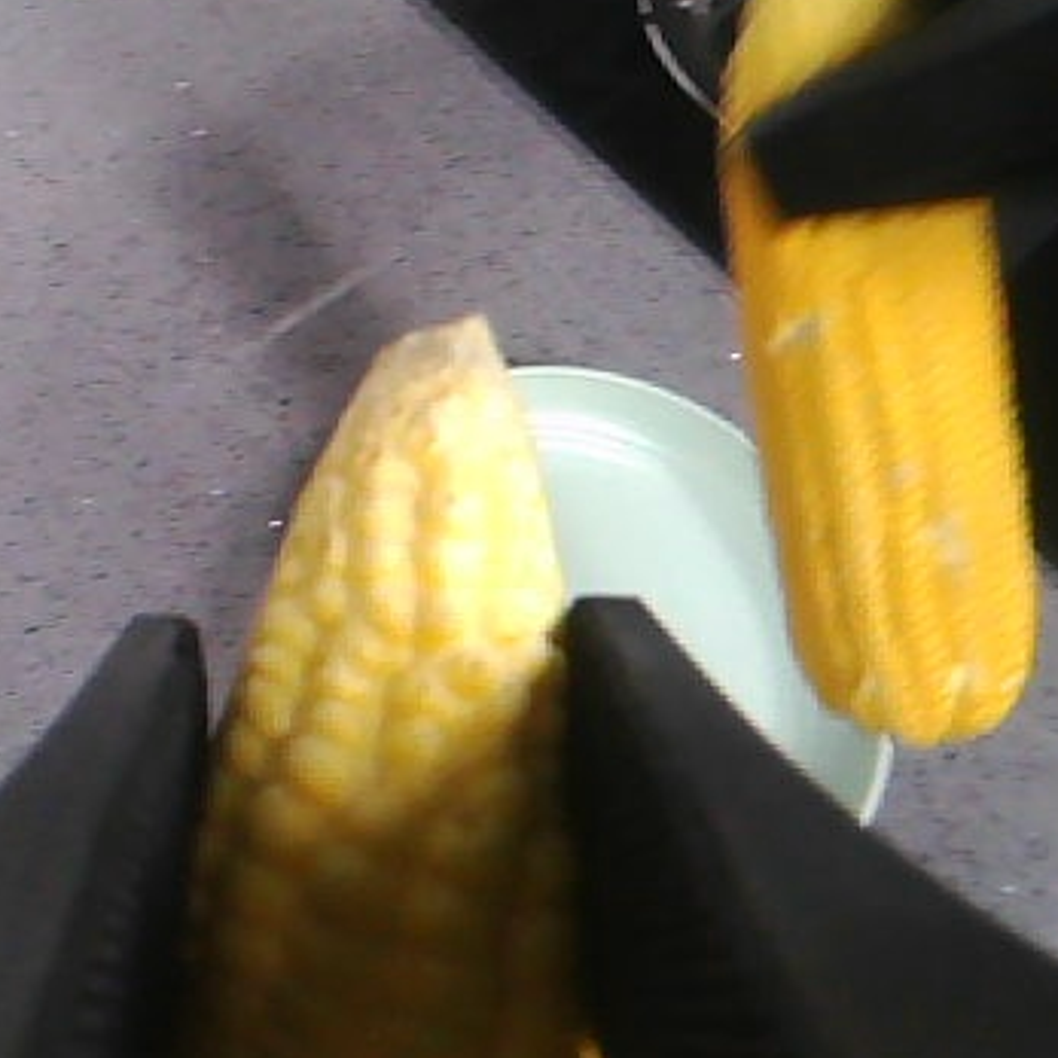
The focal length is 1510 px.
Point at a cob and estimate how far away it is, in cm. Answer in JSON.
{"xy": [873, 309], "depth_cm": 21.3}
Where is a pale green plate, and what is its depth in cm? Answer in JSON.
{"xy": [654, 483], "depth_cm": 55.4}
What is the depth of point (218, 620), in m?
0.495
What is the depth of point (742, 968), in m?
0.070
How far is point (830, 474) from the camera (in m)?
0.214
